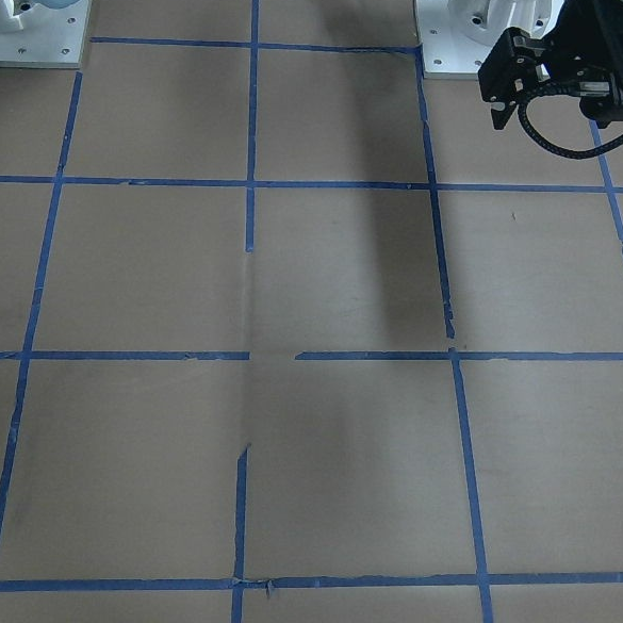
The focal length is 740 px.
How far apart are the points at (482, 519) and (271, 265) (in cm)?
37.3
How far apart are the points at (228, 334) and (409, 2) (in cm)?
60.7
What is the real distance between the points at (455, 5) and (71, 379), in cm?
75.4
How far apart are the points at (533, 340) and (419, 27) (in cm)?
50.8
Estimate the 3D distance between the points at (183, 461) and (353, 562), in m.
0.204
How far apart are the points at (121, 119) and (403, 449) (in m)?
0.571
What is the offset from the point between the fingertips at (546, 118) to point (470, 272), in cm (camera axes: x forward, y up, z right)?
28.4, -14.3, -0.4
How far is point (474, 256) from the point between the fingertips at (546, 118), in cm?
32.1
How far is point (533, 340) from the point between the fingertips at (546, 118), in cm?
33.1
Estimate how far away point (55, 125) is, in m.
1.001
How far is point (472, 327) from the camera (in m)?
0.881
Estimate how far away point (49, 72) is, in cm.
104.5
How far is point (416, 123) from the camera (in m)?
1.035
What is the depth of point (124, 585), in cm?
73.0
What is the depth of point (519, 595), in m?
0.740
